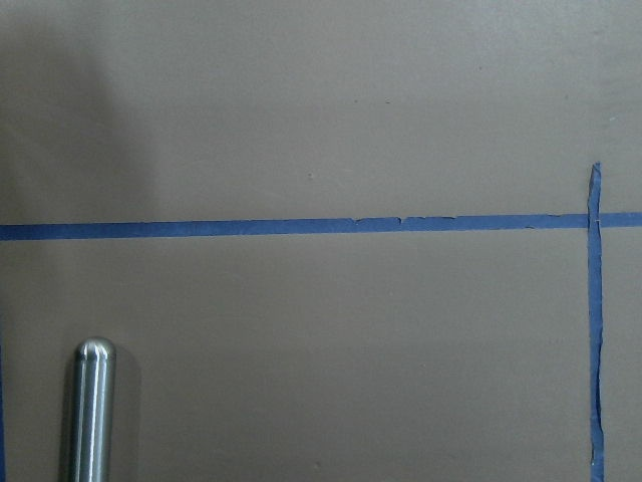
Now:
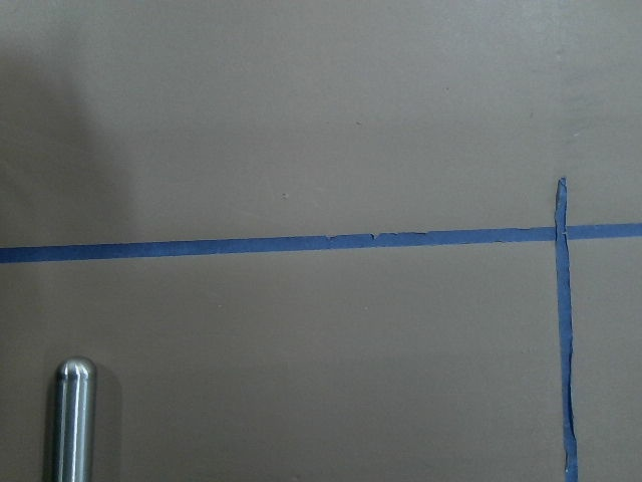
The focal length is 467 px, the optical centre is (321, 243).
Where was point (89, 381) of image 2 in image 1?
[109, 362]
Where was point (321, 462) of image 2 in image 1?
[342, 449]
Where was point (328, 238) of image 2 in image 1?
[354, 221]
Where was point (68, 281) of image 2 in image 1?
[88, 260]
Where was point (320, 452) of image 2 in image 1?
[342, 439]
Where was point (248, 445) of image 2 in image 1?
[268, 430]
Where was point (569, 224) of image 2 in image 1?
[602, 211]
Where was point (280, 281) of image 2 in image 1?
[304, 264]
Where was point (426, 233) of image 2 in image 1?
[455, 218]
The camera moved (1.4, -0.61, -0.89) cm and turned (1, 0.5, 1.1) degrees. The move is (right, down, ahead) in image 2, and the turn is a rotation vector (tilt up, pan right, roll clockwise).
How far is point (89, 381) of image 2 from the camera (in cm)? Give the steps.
In image 1: (109, 362)
Lens distortion: small
Without the rotation = (109, 362) rotated by (-1, -0.5, -1.1) degrees = (105, 375)
Disparity in x = 105 − 89 = 16 px
Pixels from centre = 105 − 321 = -216 px
Depth = (focal length × move right − pixels from centre × move ahead) ÷ disparity = (467 × 1.4 − (-216) × (-0.89)) ÷ 16 = (653.8 − 192.24) ÷ 16 = 461.56 ÷ 16 = 28.8 cm
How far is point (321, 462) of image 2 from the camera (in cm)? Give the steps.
In image 1: (342, 449)
Lens distortion: small
Without the rotation = (342, 449) rotated by (-1, -0.5, -1.1) degrees = (342, 458)
Disparity in x = 342 − 321 = 21 px
Pixels from centre = 342 − 321 = 21 px
Depth = (focal length × move right − pixels from centre × move ahead) ÷ disparity = (467 × 1.4 − 21 × (-0.89)) ÷ 21 = (653.8 − (-18.69)) ÷ 21 = 672.49 ÷ 21 = 32.0 cm
